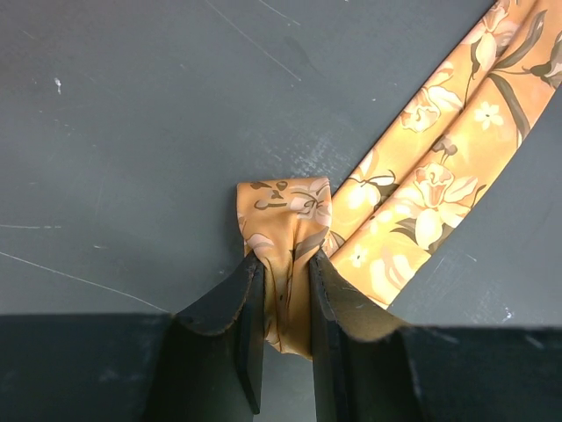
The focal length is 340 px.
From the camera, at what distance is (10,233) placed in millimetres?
137

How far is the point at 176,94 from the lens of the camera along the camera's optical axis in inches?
5.95

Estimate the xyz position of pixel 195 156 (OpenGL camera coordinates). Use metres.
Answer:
(-0.040, 0.024, -0.151)

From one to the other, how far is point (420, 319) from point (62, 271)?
0.532 ft

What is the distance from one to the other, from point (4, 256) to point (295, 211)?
118mm

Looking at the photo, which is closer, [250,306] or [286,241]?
[250,306]

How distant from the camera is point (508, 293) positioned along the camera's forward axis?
0.578 ft

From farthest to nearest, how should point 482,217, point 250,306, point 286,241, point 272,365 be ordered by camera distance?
point 482,217
point 272,365
point 286,241
point 250,306

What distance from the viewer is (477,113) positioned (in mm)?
176

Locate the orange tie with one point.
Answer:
(290, 220)

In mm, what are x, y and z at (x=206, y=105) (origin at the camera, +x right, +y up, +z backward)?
(-35, 47, -153)

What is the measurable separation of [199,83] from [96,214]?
0.237 ft

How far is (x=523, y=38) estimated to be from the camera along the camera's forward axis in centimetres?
18.5

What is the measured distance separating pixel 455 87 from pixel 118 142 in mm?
166

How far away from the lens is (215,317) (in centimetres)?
7.7

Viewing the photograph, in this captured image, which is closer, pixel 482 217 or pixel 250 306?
pixel 250 306

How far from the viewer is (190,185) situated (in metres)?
0.15

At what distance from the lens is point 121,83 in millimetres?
147
